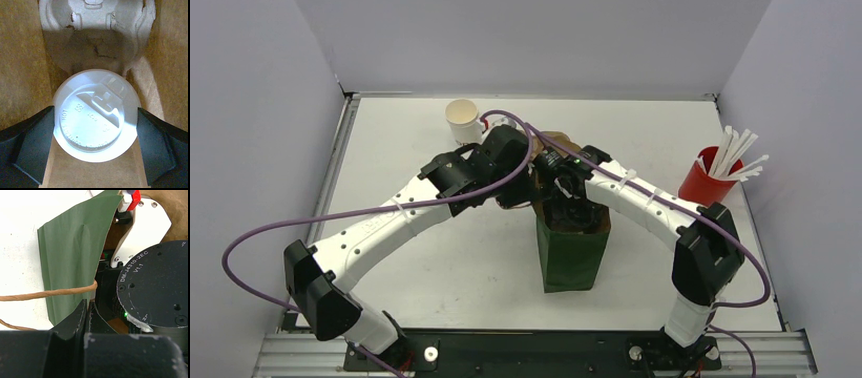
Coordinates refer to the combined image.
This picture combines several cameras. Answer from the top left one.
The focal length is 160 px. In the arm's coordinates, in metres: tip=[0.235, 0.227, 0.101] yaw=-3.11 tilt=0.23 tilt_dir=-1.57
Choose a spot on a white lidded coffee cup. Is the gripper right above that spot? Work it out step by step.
White lidded coffee cup: at (95, 115)
Spot straight below the gripper: (95, 110)
Gap right in the picture: about 0.001 m
Gap up in the picture: about 0.003 m
Picture right, in the arm's axes = (cos(yaw), sin(yaw)) = (cos(-3.11), sin(-3.11)) = (-1.000, -0.032)
Picture up, in the arm's axes = (-sin(yaw), cos(yaw)) = (0.032, -1.000)
Move = gap right * picture right + gap up * picture up = 0.001 * (-1.000, -0.032) + 0.003 * (0.032, -1.000) = (-0.001, -0.003) m
Target = tip + move = (0.235, 0.227) + (-0.001, -0.003) = (0.234, 0.224) m
Length of the move = sqrt((-0.001)^2 + (-0.003)^2) = 0.003 m
Lined up (within 0.02 m)? 0.003 < 0.02, so yes
